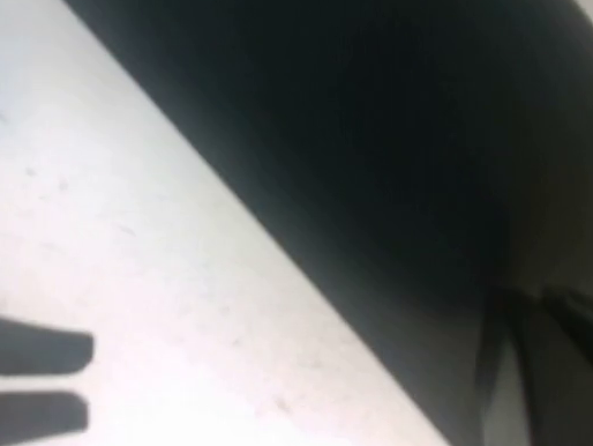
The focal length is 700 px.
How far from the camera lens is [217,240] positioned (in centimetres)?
17.4

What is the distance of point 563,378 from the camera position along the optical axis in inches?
3.56

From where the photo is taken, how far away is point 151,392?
0.626 ft

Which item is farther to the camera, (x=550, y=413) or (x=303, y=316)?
(x=303, y=316)

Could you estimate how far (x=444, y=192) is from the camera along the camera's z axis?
16.6 centimetres

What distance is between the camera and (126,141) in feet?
0.57

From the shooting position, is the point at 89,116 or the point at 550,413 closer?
the point at 550,413

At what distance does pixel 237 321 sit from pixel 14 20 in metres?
0.09

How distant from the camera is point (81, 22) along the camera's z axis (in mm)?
171

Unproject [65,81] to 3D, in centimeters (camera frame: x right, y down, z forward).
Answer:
(-5.8, -3.5, 17.4)

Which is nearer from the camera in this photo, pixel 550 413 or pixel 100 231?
pixel 550 413

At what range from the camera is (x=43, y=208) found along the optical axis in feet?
0.60

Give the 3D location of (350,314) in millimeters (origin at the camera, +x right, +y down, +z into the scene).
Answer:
(14, 23, 178)

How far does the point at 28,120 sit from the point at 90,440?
0.303ft

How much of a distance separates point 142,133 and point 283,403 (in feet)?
0.26

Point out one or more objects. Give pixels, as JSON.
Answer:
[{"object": "lid", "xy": [366, 98]}]

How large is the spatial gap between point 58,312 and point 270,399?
63mm

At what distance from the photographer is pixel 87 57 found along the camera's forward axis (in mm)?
172
